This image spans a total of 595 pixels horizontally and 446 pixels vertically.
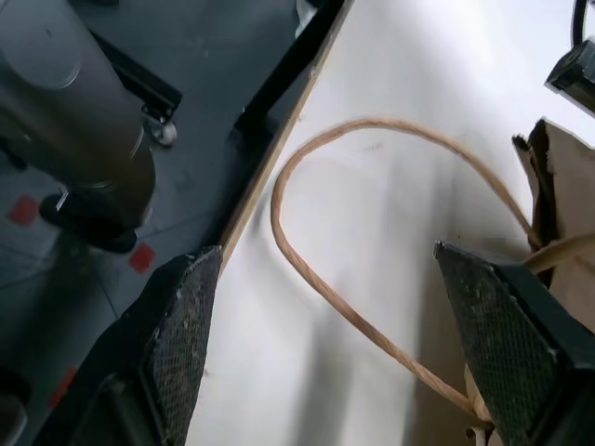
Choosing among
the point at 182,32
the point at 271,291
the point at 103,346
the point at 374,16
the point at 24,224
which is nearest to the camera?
the point at 103,346

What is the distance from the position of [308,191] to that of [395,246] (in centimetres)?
5.3

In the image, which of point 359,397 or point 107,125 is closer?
point 359,397

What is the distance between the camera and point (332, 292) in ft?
0.475

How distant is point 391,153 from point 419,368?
0.108 meters

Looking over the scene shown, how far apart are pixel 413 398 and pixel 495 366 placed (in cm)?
9.0

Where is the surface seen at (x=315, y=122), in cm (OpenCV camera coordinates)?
(1.1, -4.7, 17.4)

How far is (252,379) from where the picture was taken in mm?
122

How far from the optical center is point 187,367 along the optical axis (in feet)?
0.244

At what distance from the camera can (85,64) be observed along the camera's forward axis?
242 mm

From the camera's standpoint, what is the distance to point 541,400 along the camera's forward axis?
0.205ft

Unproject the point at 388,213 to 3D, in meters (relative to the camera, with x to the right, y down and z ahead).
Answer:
(0.047, -0.004, 0.182)

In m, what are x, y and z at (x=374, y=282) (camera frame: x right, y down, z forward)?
(0.036, 0.027, 0.162)

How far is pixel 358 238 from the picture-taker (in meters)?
0.166

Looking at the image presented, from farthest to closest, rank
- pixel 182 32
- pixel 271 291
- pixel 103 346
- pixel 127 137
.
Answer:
pixel 182 32 > pixel 127 137 > pixel 271 291 > pixel 103 346

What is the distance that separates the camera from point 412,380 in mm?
155

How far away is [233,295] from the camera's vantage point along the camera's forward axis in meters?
0.126

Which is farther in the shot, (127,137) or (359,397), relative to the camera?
(127,137)

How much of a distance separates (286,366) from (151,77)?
0.802m

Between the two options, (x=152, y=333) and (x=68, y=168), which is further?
(x=68, y=168)

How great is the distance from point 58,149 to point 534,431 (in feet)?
1.048

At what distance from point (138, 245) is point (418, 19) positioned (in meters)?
0.720

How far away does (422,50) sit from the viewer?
0.810ft
